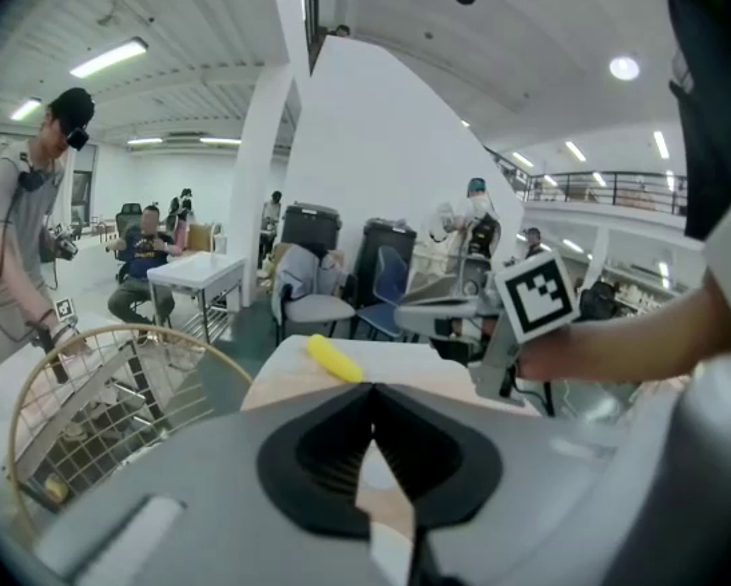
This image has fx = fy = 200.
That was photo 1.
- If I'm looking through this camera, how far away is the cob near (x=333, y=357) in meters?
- approximately 0.45 m
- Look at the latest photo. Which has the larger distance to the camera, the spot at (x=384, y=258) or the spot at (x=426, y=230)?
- the spot at (x=426, y=230)
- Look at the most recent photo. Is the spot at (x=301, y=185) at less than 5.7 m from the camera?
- yes
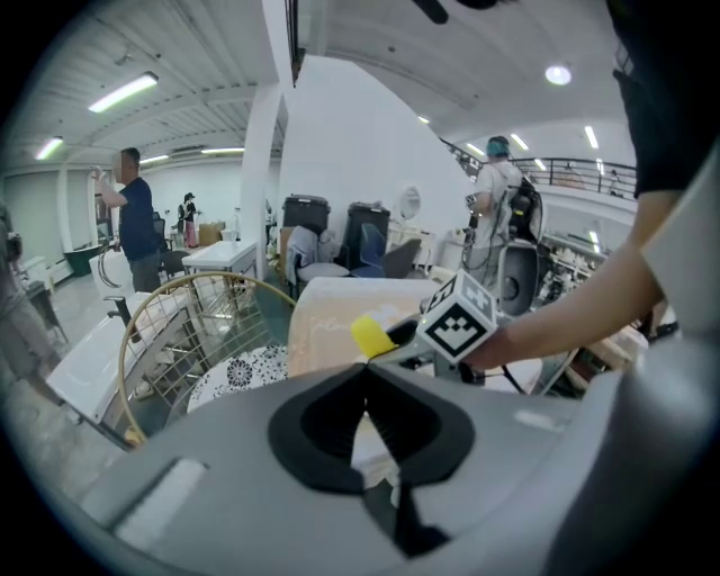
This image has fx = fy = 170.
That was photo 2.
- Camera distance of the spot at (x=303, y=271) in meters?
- approximately 1.27 m
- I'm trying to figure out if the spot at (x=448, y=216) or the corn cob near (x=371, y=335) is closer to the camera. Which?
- the corn cob near (x=371, y=335)
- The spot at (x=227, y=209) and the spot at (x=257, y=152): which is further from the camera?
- the spot at (x=227, y=209)
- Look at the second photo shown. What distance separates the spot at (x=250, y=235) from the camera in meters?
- approximately 1.67 m
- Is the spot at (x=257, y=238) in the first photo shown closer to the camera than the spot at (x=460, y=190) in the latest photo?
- yes
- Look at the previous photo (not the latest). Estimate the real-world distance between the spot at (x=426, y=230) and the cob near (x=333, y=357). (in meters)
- approximately 2.79 m
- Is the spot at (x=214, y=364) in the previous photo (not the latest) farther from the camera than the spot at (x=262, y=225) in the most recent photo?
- no
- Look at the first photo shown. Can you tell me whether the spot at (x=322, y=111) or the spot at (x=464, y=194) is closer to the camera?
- the spot at (x=322, y=111)
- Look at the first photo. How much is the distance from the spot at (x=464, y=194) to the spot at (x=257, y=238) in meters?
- approximately 2.95 m
